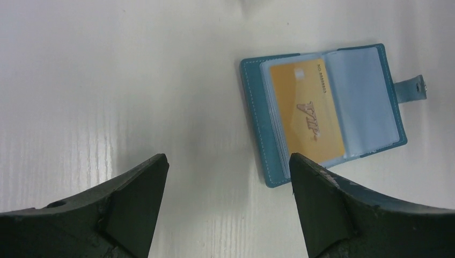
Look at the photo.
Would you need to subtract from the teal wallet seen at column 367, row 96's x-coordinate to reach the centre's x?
yes

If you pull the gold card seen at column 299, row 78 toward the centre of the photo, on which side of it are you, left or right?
left

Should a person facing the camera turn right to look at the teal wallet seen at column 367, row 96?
no

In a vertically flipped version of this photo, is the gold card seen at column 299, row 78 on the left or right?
right

